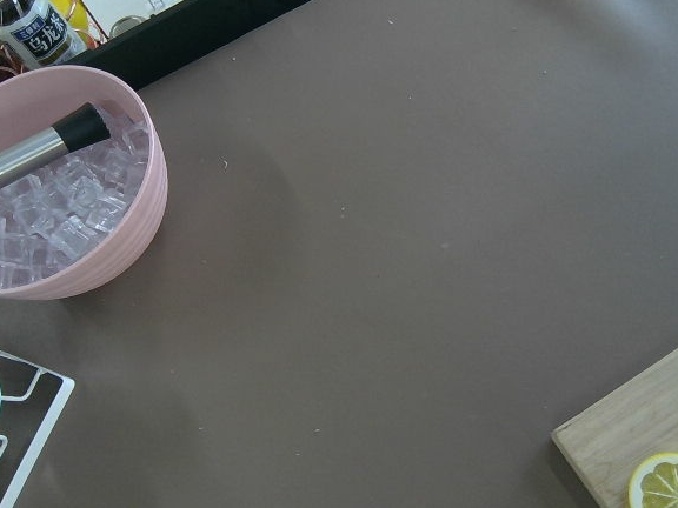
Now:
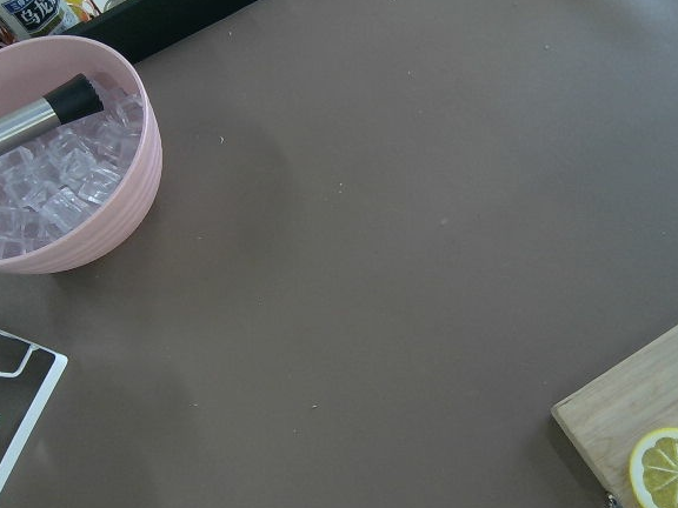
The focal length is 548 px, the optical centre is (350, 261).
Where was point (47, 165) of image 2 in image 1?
[55, 192]
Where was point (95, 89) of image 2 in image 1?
[102, 117]
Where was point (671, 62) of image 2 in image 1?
[668, 87]
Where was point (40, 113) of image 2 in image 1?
[49, 142]
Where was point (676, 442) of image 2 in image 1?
[674, 467]
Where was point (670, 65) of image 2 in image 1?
[667, 89]
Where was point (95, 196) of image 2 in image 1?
[102, 224]
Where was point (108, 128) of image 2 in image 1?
[115, 155]
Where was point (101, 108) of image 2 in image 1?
[108, 136]
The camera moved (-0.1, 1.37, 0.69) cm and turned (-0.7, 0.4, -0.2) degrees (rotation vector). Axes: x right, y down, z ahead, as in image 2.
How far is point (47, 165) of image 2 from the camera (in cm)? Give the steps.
In image 1: (55, 192)
Lens distortion: small
Without the rotation = (55, 192) rotated by (0.7, -0.4, 0.2) degrees = (50, 184)
Parallax in y = 184 - 165 = 19 px
Pixels from centre = 184 - 261 = -77 px
Depth = (focal length * move down - pixels from centre * move ahead) / parallax = (548 * 1.37 - (-77) * 0.69) / 19 = (750.76 - (-53.13)) / 19 = 803.89 / 19 = 42.3 cm
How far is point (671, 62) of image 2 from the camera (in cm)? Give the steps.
In image 1: (668, 87)
Lens distortion: small
Without the rotation = (668, 87) rotated by (0.7, -0.4, 0.2) degrees = (665, 81)
Parallax in y = 81 - 62 = 19 px
Pixels from centre = 81 - 261 = -180 px
Depth = (focal length * move down - pixels from centre * move ahead) / parallax = (548 * 1.37 - (-180) * 0.69) / 19 = (750.76 - (-124.2)) / 19 = 874.96 / 19 = 46.1 cm
